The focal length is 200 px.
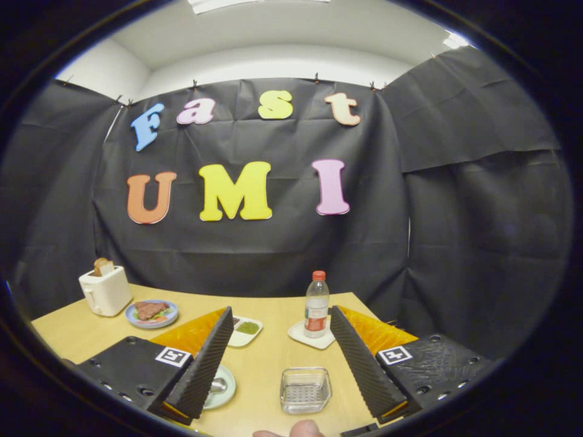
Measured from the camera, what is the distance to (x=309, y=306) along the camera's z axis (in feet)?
1.453

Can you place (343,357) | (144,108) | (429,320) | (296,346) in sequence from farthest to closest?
(144,108)
(429,320)
(296,346)
(343,357)

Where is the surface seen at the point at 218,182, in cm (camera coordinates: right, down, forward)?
(-34.7, -19.9, 87.5)

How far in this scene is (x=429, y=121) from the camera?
2.254ft

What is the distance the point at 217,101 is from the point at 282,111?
382 millimetres

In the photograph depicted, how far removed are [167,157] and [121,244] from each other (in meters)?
0.588

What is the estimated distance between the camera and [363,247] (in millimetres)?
959

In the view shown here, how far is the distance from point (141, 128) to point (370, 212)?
1406 mm

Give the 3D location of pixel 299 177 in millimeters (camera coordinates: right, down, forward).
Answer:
(38, -231, 946)

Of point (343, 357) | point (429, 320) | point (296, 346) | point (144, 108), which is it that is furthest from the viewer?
point (144, 108)

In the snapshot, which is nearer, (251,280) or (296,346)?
(296,346)

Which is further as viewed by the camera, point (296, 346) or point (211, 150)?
point (211, 150)

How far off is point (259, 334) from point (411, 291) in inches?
33.45

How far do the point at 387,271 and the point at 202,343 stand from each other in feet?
3.505

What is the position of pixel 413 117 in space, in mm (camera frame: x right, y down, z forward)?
(687, -655, 787)

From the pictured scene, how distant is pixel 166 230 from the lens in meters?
0.809

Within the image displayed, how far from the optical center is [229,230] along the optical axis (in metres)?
0.878

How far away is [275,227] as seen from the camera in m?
0.914

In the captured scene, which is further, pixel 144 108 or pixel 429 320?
pixel 144 108

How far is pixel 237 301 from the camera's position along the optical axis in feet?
2.284

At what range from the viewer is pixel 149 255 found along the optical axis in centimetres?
77.7

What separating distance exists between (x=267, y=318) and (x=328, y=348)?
25.1cm

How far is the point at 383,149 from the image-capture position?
95.9 cm
